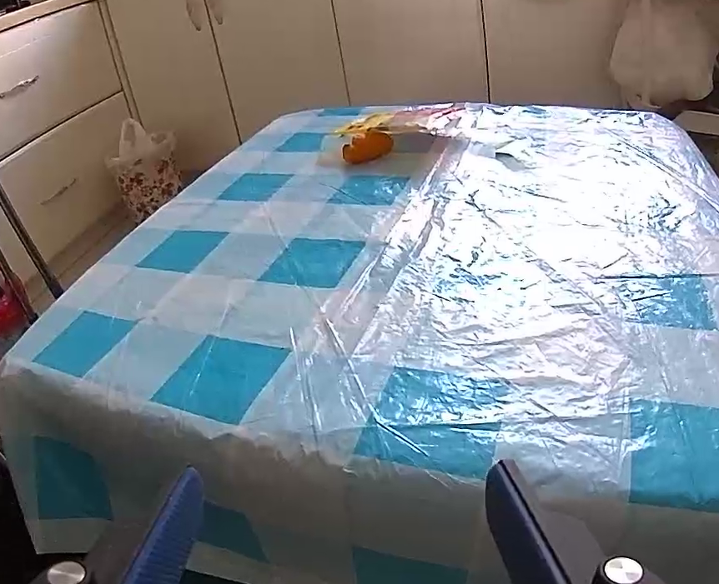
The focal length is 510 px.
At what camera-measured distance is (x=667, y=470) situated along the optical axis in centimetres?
16.8

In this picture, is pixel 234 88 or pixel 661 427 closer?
pixel 661 427

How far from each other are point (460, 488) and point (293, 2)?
1317 millimetres

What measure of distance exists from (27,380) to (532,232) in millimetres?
341

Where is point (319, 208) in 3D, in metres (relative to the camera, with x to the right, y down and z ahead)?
(-0.031, -0.066, 0.402)

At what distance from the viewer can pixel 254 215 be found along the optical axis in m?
0.406

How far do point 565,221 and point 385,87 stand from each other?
104.6 centimetres

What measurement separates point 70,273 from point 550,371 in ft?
4.706

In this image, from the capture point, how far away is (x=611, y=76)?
0.919 m

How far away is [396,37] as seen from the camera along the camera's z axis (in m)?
1.168

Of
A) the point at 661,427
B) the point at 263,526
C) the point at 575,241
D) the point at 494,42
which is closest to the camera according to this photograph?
the point at 661,427

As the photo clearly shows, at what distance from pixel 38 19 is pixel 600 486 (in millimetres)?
1598

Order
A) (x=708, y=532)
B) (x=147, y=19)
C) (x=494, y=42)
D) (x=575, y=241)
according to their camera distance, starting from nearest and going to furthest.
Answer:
(x=708, y=532)
(x=575, y=241)
(x=494, y=42)
(x=147, y=19)

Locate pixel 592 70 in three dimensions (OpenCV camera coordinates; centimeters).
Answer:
(53.8, -52.6, 102.8)

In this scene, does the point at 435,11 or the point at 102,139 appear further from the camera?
the point at 102,139

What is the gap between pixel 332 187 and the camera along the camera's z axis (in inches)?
17.11

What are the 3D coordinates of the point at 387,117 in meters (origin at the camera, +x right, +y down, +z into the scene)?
(0.029, -0.178, 0.503)

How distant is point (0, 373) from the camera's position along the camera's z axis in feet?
0.915

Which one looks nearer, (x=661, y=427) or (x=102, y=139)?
(x=661, y=427)

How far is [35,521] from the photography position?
0.262 meters

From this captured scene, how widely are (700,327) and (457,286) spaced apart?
14.1 cm

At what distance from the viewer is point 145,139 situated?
1327 mm

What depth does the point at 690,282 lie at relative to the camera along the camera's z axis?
26.3cm
